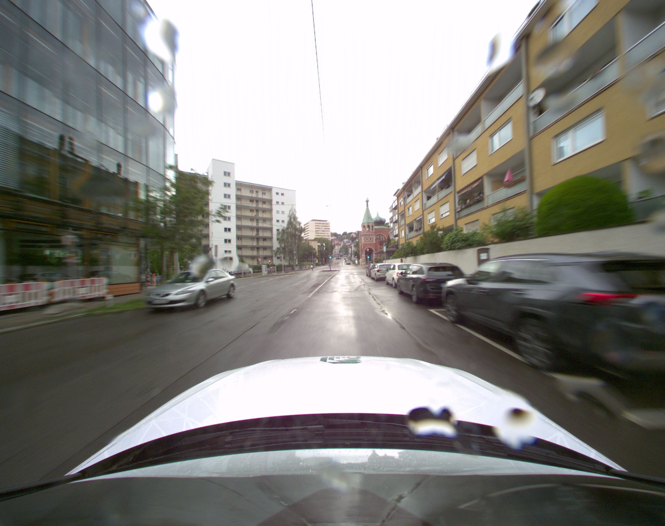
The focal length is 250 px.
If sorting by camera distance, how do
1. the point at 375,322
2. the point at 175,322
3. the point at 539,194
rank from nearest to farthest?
the point at 375,322, the point at 175,322, the point at 539,194

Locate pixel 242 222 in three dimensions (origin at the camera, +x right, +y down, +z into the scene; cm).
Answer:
(-2684, -1088, 7057)

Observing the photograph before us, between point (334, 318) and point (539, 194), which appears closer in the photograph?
point (334, 318)

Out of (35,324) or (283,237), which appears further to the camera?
(283,237)

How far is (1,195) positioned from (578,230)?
1963 cm

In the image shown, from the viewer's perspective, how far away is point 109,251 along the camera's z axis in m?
13.4

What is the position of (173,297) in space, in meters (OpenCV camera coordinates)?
(-5.61, 1.22, 8.52)

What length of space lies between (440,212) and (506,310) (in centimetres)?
2514

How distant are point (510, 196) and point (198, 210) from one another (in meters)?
18.0

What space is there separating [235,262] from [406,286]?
58.4 m

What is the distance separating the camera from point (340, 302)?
10.4 meters

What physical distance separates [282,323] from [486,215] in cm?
1783

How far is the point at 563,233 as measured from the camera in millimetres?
8861

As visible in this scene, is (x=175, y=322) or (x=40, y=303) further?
(x=40, y=303)

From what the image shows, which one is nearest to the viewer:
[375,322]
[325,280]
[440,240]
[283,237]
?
[375,322]

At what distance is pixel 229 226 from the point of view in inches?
2414

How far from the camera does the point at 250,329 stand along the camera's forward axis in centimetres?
653

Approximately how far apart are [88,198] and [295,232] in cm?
5890

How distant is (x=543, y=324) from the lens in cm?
344

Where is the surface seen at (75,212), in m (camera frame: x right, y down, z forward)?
(-10.75, -2.00, 10.23)

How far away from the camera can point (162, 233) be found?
34.6ft

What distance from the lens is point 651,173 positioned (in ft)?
30.7

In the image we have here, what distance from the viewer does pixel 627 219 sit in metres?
8.11
